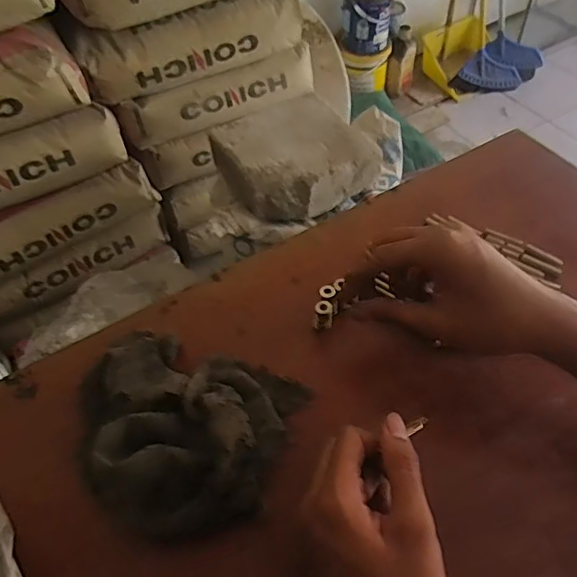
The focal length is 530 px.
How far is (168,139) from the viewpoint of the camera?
105.6 centimetres

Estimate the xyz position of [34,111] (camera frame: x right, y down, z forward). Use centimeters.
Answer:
(-38.5, -26.9, 85.5)

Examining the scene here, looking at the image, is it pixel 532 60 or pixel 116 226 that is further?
pixel 532 60

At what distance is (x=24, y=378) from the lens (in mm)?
441

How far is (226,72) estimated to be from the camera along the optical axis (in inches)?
40.00

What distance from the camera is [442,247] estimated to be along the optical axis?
0.344 meters

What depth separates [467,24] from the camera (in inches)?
75.47

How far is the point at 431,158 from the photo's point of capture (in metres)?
1.622

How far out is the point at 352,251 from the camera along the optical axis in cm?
49.8

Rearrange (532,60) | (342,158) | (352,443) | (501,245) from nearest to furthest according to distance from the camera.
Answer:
(352,443) → (501,245) → (342,158) → (532,60)

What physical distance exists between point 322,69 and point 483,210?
950mm

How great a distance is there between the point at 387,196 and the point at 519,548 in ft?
1.136

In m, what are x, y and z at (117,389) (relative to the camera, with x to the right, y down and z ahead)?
(-0.121, 0.072, 0.387)

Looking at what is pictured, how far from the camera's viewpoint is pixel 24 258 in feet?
3.281

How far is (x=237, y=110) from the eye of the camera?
106.7cm

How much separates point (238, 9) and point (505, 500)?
2.997 ft

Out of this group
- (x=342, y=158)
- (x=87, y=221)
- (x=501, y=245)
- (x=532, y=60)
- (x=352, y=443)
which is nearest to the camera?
(x=352, y=443)

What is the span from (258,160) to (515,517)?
1.988ft

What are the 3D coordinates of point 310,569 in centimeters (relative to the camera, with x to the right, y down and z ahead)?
(1.3, 15.8, 29.4)

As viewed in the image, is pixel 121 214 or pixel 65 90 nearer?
pixel 65 90

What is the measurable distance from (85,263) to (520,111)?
1.487 m

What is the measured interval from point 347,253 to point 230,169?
38.2 cm

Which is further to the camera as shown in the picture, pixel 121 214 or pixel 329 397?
pixel 121 214
